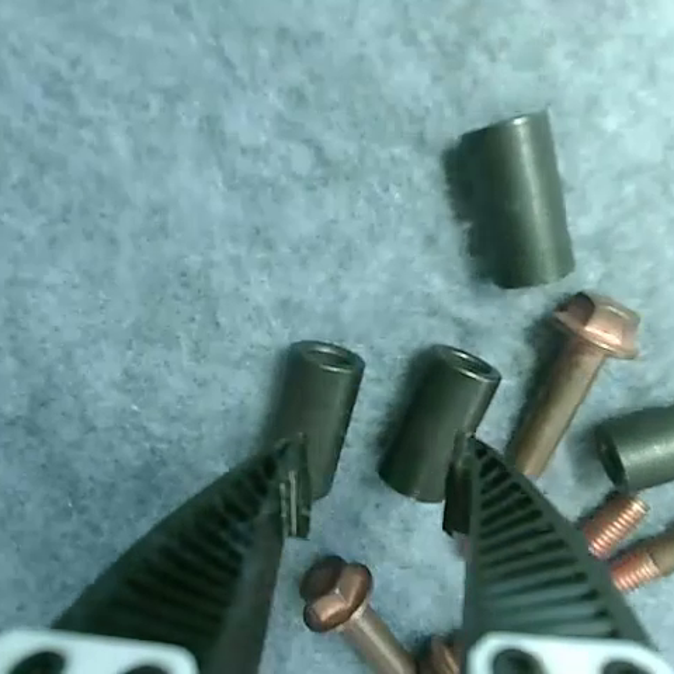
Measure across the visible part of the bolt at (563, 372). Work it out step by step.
True size ≈ 4.0 cm
Edge pixels: (515, 434), (618, 304)
Size in the image = √((618 − 515)² + (434 − 304)²) = 166 px
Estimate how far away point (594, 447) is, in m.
0.161
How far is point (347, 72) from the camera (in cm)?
13.6
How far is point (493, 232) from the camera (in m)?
0.135
